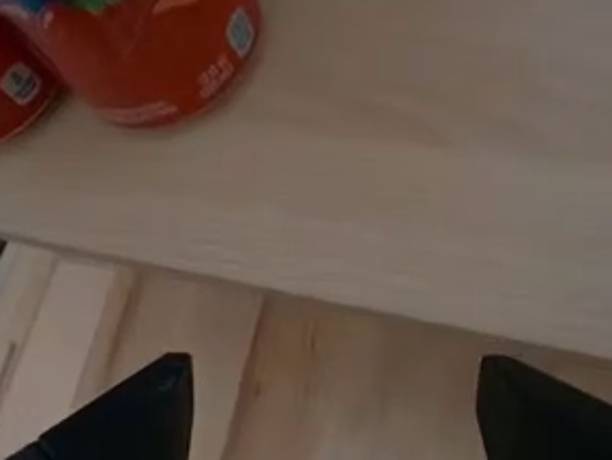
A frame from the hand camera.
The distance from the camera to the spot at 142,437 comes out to 3.0 inches.
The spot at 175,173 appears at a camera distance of 8.3 inches.
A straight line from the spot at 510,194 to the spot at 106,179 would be 4.8 inches long.
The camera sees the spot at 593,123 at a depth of 7.0 inches.
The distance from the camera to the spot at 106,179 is 8.6 inches.
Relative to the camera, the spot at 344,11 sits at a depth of 8.5 inches.
